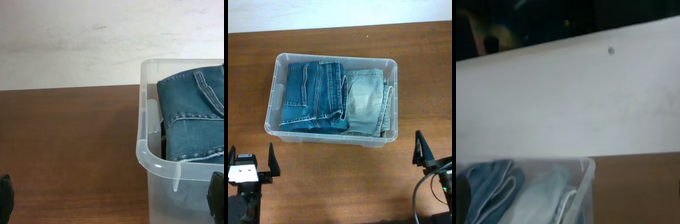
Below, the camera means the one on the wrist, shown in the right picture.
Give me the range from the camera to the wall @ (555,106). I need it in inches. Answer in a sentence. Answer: In camera coordinates, the wall @ (555,106) has a depth of 26.5 inches.
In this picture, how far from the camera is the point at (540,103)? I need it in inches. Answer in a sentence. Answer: Along the camera's viewing axis, the point at (540,103) is 26.8 inches out.
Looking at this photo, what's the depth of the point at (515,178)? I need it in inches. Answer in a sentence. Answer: Seen from the camera, the point at (515,178) lies at a depth of 16.5 inches.
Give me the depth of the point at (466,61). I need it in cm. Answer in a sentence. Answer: Relative to the camera, the point at (466,61) sits at a depth of 69.2 centimeters.
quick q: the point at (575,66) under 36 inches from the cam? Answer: yes
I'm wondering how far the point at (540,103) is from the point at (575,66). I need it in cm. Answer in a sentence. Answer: In the real scene, the point at (575,66) and the point at (540,103) are separated by 17.1 centimeters, point to point.
